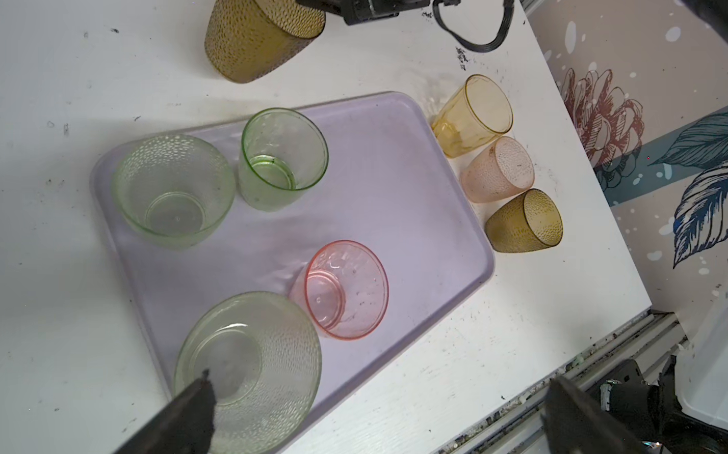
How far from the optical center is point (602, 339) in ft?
1.773

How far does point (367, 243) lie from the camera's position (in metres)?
0.392

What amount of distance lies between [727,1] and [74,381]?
0.442 m

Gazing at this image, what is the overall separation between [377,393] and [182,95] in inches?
13.28

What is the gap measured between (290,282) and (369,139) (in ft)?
0.646

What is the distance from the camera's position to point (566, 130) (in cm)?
67.9

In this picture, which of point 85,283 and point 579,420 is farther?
point 85,283

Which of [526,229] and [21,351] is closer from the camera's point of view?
[21,351]

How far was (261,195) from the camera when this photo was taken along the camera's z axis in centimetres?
29.7

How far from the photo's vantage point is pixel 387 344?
36.8 centimetres

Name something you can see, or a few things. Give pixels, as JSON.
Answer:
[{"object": "brown dimpled glass", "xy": [256, 17]}, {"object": "pink glass", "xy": [347, 289]}, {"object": "brighter green glass", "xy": [283, 158]}, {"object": "pale green dimpled glass", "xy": [174, 192]}]

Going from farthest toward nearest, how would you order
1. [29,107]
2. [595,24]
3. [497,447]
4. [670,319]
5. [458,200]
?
[595,24], [670,319], [458,200], [497,447], [29,107]

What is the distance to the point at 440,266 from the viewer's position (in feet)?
1.401

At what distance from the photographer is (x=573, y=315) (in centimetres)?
52.3

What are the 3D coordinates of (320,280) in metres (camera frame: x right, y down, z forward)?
(-0.042, 0.049, 0.354)

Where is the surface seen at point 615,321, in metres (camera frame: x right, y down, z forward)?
(0.418, 0.145, 0.567)

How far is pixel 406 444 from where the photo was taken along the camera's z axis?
1.152 ft

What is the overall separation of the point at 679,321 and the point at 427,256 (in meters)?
0.596
